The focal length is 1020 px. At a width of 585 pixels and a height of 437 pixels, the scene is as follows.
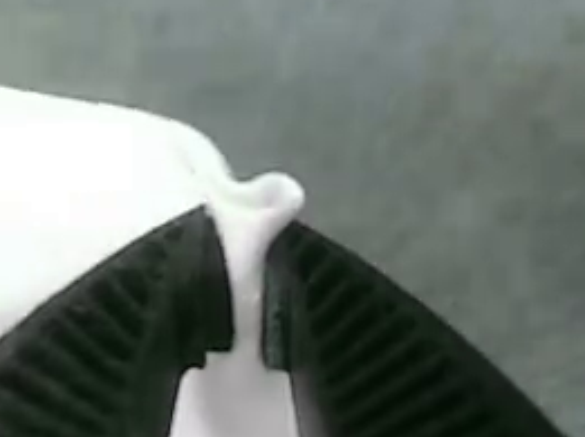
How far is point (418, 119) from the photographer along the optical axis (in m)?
0.219

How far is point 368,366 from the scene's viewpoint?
104mm

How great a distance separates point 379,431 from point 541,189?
138mm

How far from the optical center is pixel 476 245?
224 millimetres

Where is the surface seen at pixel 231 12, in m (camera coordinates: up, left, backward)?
(0.044, 0.013, -0.214)

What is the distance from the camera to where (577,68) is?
21.9cm

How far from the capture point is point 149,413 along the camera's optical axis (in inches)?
4.12

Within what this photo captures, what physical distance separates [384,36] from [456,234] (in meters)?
0.046

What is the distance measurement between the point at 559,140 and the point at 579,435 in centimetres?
6.5

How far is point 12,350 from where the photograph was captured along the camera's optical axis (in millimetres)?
104

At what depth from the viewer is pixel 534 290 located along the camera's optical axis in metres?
0.226

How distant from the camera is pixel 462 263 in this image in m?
0.224

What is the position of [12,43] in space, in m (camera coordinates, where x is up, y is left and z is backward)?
(0.037, 0.059, -0.214)

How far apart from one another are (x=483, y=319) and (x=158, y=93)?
86 mm

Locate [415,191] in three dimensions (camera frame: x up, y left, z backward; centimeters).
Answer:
(0.6, -2.7, -22.2)

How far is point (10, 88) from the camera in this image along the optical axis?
209 millimetres
